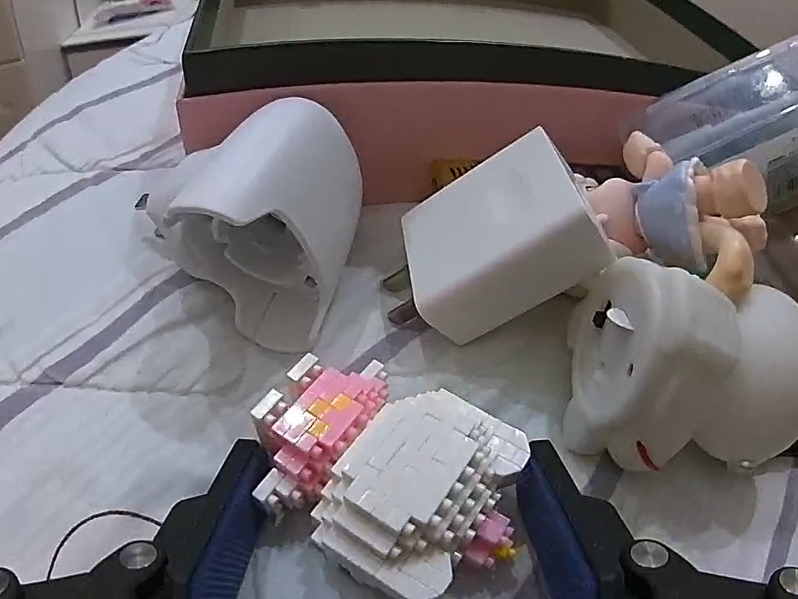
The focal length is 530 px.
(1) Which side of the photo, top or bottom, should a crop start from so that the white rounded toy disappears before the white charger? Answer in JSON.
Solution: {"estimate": "bottom"}
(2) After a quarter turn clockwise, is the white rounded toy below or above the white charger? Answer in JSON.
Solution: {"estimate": "below"}
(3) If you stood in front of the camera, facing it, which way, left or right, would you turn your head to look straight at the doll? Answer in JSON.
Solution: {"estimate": "left"}
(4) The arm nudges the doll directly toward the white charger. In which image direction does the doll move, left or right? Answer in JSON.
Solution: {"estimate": "left"}
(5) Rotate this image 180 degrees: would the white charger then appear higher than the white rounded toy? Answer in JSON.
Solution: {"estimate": "no"}
